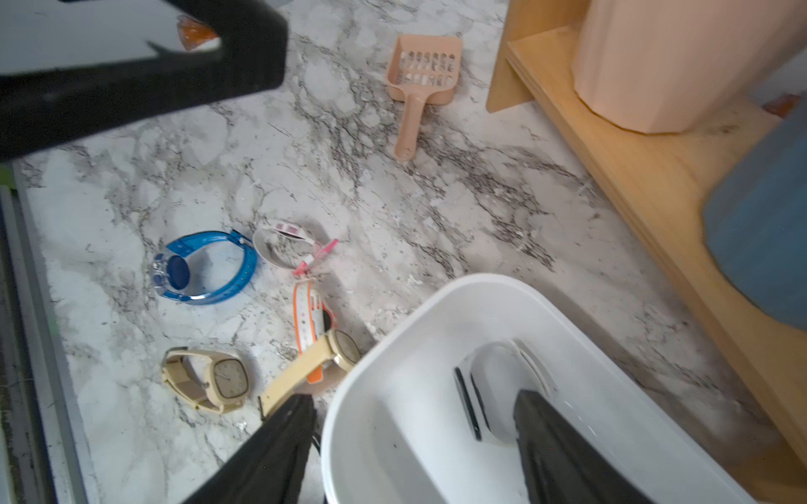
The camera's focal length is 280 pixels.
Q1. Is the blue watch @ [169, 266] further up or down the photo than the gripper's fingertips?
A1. up

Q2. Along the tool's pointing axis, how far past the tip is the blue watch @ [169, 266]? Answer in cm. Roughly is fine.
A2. 15cm

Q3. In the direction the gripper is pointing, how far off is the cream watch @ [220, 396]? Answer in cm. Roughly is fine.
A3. 7cm

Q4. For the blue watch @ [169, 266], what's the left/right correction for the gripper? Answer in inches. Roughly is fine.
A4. left: 8in

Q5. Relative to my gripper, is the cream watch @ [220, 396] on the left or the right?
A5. left

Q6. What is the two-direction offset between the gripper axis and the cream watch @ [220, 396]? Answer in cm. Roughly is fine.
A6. left: 13cm, down: 9cm

